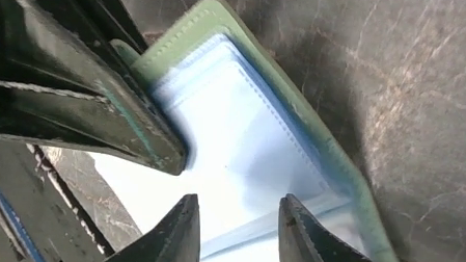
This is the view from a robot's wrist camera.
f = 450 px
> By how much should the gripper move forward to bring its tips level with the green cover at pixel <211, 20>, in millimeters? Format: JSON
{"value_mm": 33}
